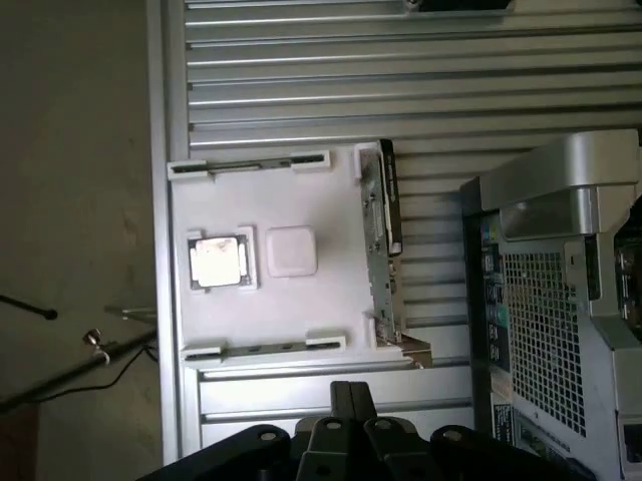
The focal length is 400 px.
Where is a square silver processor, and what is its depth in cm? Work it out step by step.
Position in the image: (217, 258)
Edges: (190, 264), (247, 259)
Size in pixels = √((247 - 190)² + (264 - 259)²) = 57 px
True size ≈ 5.1 cm
Depth = focal length · true size / size in pixels = 400 · 5.1 / 57 = 35.8 cm
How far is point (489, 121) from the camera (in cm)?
38.3
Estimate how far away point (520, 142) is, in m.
0.382
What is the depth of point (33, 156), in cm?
125.6
